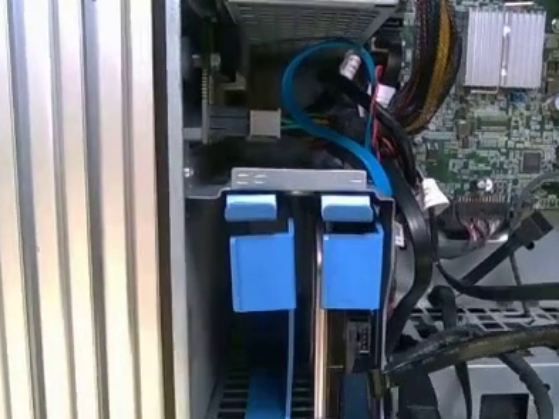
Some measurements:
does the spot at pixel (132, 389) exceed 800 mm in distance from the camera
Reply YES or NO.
NO
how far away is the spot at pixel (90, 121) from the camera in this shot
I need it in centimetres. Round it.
Somewhere near 34 cm.
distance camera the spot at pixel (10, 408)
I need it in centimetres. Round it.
Around 36 cm.
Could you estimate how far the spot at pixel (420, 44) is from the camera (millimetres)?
It's roughly 238 mm from the lens.
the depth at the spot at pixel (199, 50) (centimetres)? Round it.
Its depth is about 19 cm.
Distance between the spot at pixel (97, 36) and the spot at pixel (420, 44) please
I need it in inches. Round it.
Looks like 7 in.
